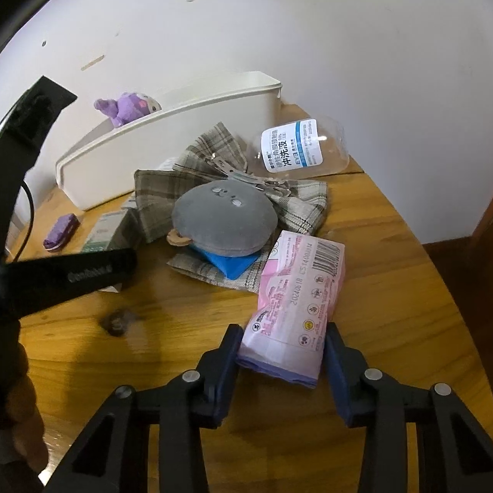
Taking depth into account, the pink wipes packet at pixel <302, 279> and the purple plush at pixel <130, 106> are 34.5 cm apart.
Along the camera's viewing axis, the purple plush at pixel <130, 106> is 23.3 cm out.
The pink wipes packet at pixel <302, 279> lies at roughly 12.4 cm from the camera.
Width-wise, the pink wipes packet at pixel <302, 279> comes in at 3.8 cm.
